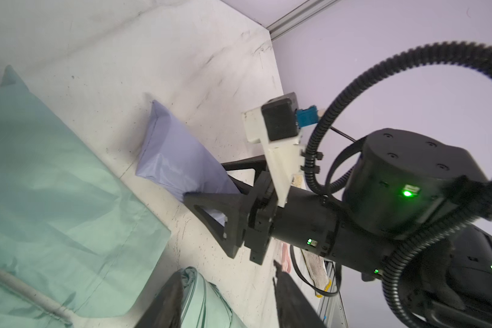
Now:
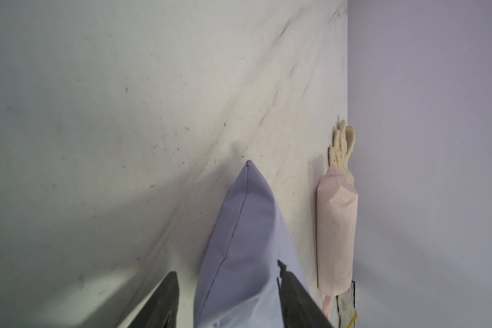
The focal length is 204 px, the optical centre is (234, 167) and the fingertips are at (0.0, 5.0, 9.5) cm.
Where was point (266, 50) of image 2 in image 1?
[196, 70]
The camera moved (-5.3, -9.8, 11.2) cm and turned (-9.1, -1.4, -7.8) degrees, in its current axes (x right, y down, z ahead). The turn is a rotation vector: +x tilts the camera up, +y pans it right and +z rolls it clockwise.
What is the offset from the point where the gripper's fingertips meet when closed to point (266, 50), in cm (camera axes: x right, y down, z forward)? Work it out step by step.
In image 1: (196, 70)
Lens distortion: small
With the camera's turn undone = (196, 70) rotated by (9.1, 1.4, 7.8) degrees = (215, 23)
Disparity in x = 215 - 266 = -51 px
Pixels from centre = 215 - 234 = -19 px
Depth = (focal length · move right - pixels from centre · move ahead) / disparity = (204 · (-5.3) - (-19) · 11.2) / (-51) = (-1081.2 - (-212.8)) / (-51) = -868.4 / (-51) = 17.0 cm
Right of the camera ≈ 2.7 cm
Down from the camera ≈ -9.2 cm
Offset = (right, down, depth) - fingertips = (2.7, -9.2, 17.0) - (0.0, 5.0, 9.5) = (2.7, -14.2, 7.5) cm
Between the fingers? no
